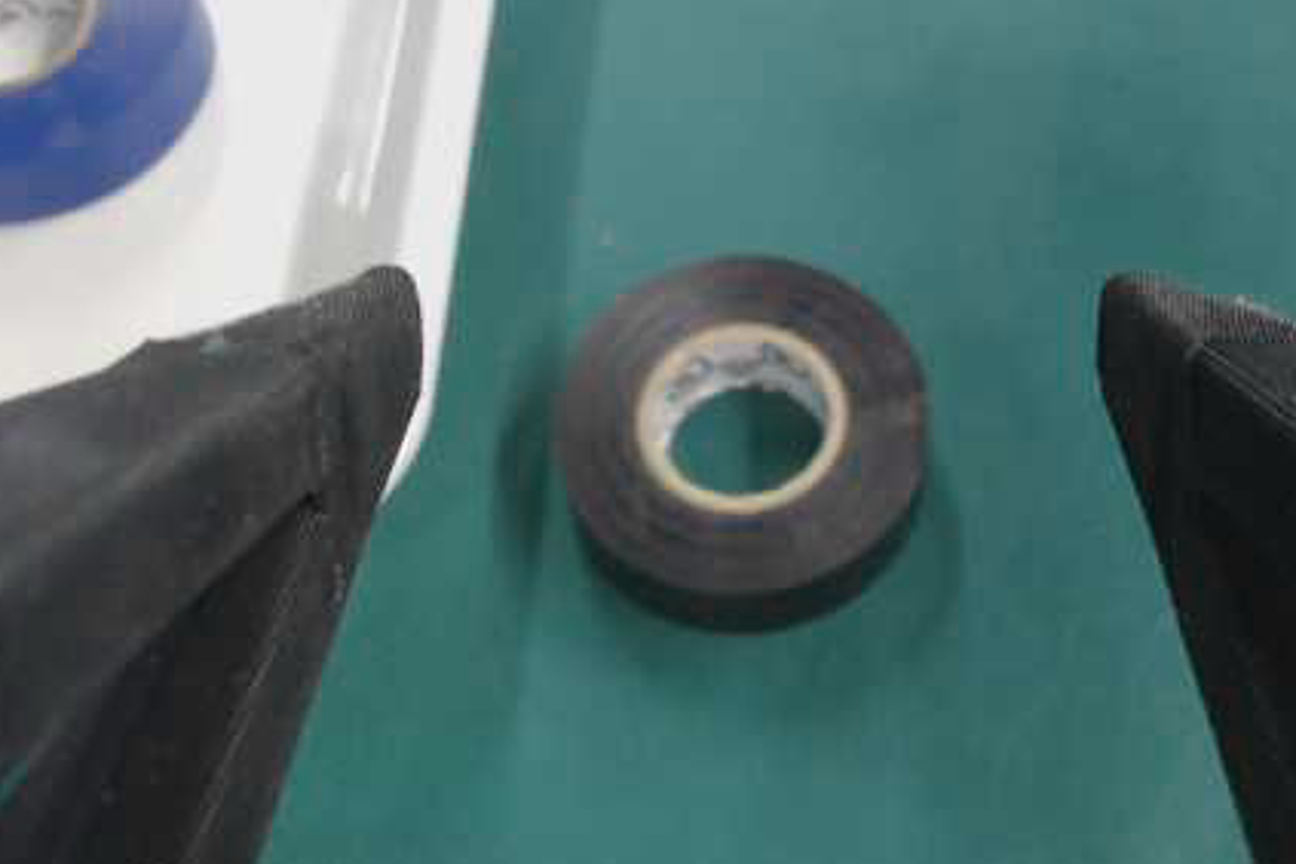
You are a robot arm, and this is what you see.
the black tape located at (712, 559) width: 2.5 in
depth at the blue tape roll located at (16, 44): 16.2 in
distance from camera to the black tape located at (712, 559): 13.1 in
